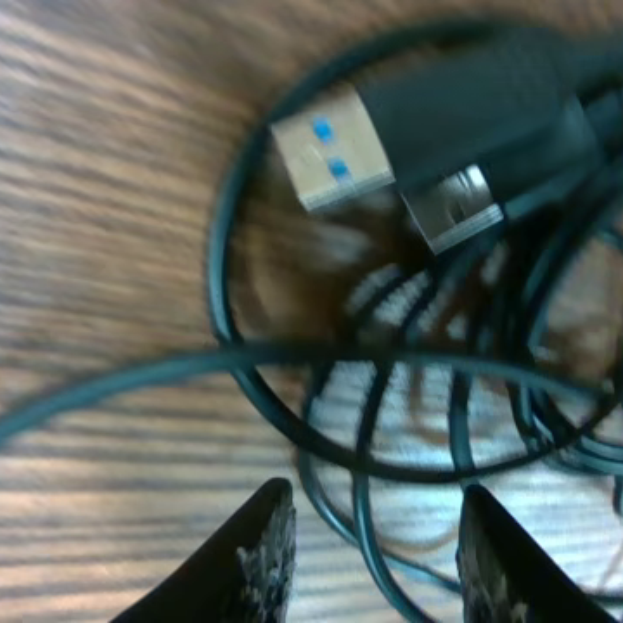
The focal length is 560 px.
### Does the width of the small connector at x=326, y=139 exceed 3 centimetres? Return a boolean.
False

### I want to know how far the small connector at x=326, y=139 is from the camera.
Its depth is about 80 millimetres.

